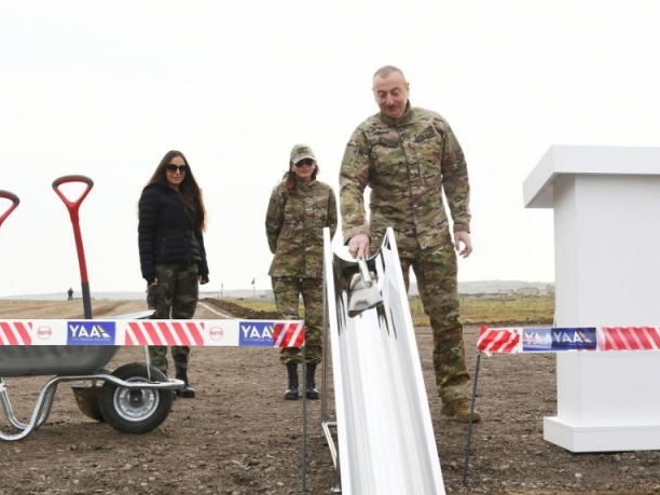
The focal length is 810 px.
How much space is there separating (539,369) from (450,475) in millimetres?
5626

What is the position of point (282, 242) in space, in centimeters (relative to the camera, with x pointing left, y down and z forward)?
(38, -4, 647)

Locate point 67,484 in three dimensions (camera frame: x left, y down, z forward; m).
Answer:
(1.25, 1.13, 3.88)

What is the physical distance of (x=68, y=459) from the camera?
14.4 feet

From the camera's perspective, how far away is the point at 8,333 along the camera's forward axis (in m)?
4.33

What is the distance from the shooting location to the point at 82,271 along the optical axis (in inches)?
200

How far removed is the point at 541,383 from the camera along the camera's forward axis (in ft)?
25.6

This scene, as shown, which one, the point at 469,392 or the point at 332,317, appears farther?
the point at 469,392

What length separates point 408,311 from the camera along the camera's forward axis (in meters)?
3.62

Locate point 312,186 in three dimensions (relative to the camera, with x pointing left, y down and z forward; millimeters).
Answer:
(142, -493, 6501)

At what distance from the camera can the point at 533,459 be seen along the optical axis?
4.20 m

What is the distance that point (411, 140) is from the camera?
490cm

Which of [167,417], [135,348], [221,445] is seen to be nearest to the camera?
[221,445]

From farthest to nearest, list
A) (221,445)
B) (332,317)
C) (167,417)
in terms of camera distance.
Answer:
(167,417) > (221,445) > (332,317)

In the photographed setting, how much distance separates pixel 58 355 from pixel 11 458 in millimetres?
645

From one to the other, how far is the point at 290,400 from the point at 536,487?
3108 millimetres

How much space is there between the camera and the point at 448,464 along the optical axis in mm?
4055

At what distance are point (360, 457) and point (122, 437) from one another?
7.26ft

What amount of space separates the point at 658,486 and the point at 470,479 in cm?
87

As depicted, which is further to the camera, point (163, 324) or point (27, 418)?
point (27, 418)

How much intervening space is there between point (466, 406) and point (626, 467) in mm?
1191

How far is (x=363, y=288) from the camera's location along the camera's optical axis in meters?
3.42
